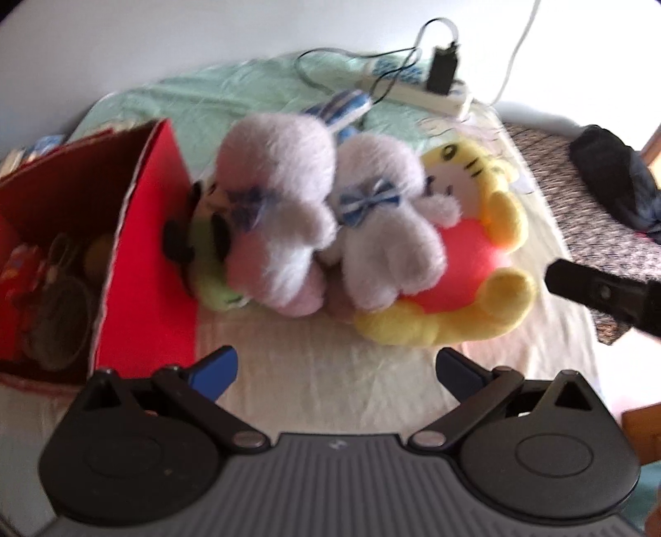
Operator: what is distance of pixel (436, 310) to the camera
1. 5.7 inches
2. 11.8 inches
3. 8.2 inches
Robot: 3.
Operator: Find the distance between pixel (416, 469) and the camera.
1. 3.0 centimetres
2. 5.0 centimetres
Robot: 2.
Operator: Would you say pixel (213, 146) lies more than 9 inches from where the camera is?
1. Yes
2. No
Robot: 1.
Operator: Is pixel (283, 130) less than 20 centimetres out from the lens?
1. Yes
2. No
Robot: 1.
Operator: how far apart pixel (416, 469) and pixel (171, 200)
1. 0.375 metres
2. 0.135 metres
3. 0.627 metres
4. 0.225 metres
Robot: 4.
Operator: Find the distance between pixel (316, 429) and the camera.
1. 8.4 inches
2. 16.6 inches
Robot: 1.
